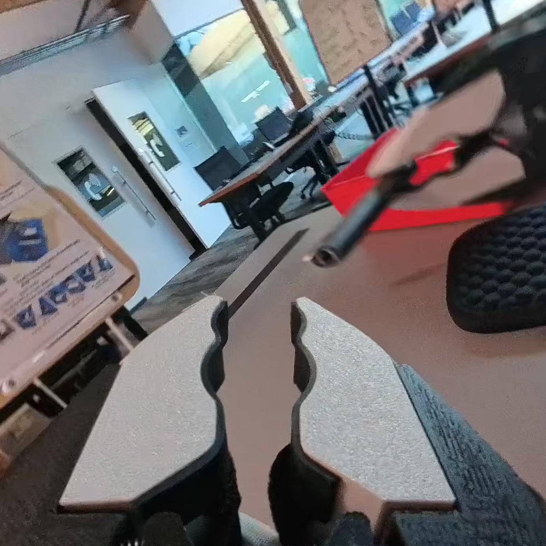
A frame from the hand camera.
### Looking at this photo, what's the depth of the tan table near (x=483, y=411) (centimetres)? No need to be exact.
25 centimeters.

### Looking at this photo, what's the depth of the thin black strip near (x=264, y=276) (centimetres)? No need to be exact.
79 centimeters.

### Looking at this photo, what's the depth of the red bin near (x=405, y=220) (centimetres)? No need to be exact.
58 centimeters.

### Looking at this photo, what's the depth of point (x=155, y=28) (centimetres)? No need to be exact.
538 centimeters.

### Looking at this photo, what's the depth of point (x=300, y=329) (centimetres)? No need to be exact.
11 centimeters.

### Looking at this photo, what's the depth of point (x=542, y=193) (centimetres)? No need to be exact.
46 centimeters.

